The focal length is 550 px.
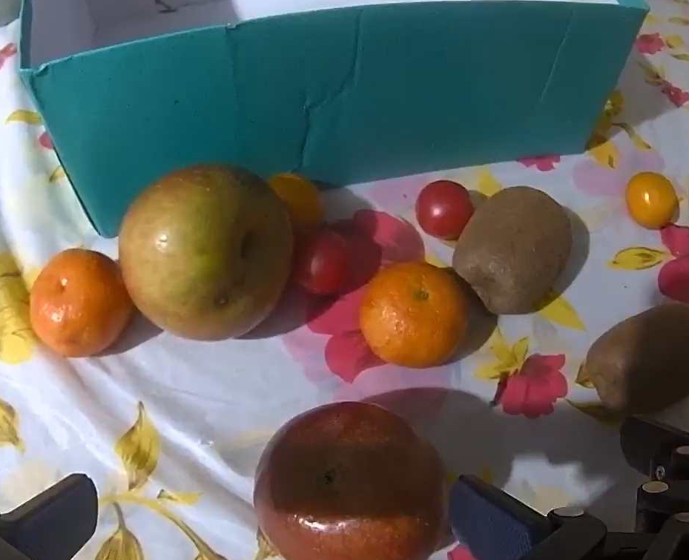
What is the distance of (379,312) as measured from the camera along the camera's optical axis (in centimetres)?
21.9

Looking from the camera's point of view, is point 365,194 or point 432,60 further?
point 365,194

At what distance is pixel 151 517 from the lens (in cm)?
19.7

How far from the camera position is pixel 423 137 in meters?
0.272

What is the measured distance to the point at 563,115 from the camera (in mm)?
284

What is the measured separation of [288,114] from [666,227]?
9.11 inches

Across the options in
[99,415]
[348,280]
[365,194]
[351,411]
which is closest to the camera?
[351,411]

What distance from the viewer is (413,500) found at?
0.163m

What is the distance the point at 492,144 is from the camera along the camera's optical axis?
292 millimetres

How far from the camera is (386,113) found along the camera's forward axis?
9.78 inches

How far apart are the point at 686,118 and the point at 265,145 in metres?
0.329

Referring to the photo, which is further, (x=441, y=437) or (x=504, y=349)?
(x=504, y=349)

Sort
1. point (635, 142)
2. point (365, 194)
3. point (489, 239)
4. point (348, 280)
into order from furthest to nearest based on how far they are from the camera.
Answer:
point (635, 142), point (365, 194), point (348, 280), point (489, 239)

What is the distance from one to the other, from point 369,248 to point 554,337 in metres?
0.099

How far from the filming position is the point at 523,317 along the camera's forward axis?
25.7cm

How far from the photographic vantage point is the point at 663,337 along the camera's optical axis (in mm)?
221

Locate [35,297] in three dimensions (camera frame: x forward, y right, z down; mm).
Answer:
(209, -130, 5)

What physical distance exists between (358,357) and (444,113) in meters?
0.125

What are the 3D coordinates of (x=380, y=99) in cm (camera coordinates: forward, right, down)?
(23.8, 1.7, -8.1)

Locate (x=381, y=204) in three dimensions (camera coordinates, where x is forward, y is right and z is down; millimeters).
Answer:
(283, 19, -39)

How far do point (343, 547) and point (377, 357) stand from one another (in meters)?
0.097

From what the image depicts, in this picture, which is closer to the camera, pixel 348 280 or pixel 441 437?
pixel 441 437

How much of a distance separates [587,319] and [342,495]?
0.164 m
